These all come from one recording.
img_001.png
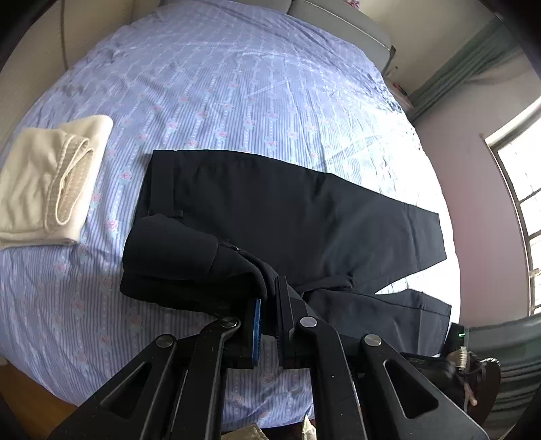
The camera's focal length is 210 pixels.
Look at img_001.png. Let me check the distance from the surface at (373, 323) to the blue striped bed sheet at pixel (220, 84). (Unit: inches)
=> roughly 25.2 in
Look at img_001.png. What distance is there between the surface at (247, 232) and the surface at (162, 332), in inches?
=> Around 7.6 in.
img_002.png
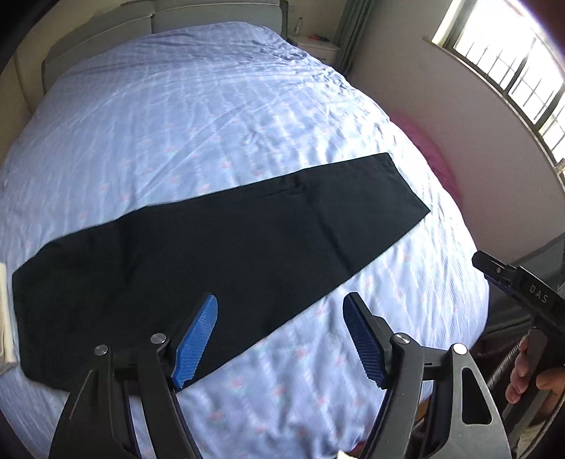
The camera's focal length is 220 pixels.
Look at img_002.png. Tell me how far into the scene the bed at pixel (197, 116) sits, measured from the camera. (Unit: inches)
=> 17.2 in or so.
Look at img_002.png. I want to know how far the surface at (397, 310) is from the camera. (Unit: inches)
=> The depth is 12.7 in.
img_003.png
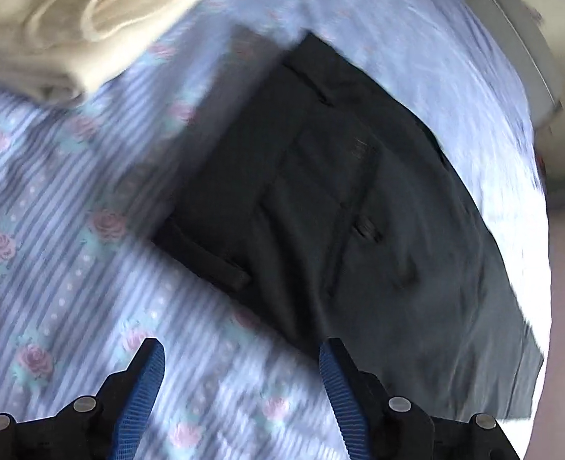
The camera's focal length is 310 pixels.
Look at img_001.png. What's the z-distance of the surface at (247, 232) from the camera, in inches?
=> It's 12.2 in away.
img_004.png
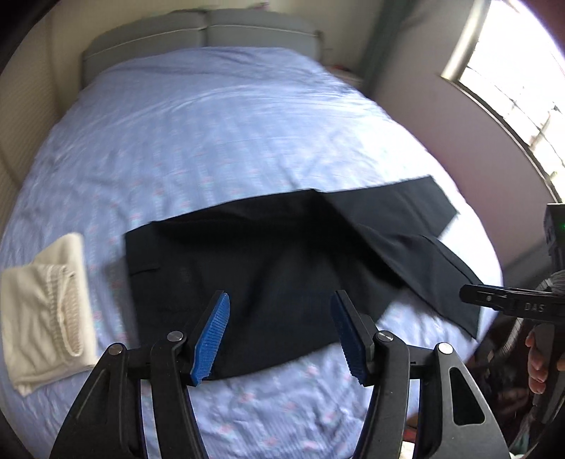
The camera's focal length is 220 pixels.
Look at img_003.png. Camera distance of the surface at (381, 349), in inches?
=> The surface at (381, 349) sits about 8.7 in away.
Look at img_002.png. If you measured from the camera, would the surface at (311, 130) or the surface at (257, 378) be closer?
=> Pretty sure it's the surface at (257, 378).
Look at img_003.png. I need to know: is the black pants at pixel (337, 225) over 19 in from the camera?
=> no
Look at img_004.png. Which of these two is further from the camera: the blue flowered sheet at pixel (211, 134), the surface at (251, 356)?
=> The blue flowered sheet at pixel (211, 134), it's more distant.
